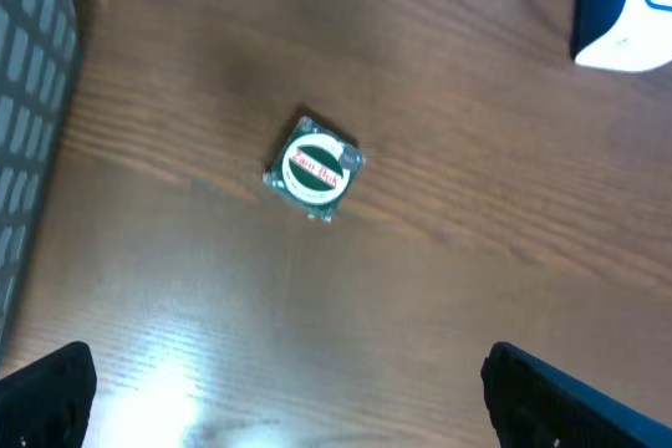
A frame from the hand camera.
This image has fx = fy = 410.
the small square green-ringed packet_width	61 mm
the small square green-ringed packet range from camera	326 mm
